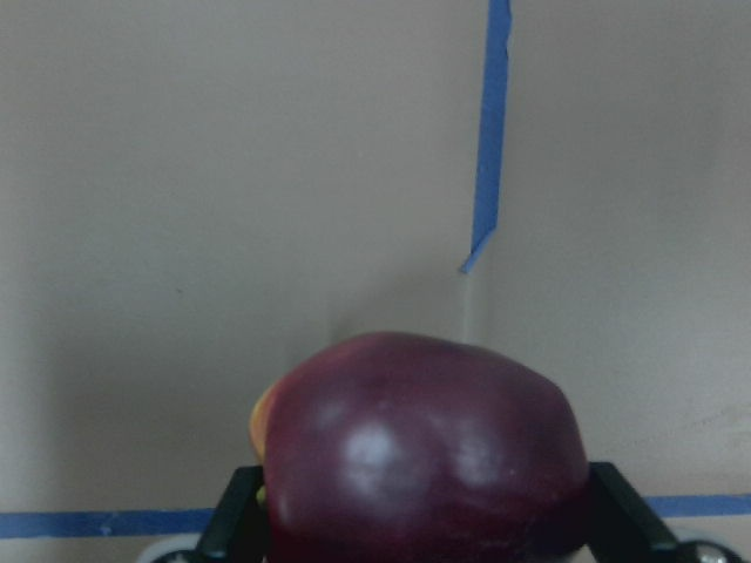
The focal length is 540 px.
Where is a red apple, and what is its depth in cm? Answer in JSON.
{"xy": [411, 448], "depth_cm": 12.9}
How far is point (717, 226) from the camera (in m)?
0.215
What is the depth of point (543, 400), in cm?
15.0
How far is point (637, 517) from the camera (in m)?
0.117
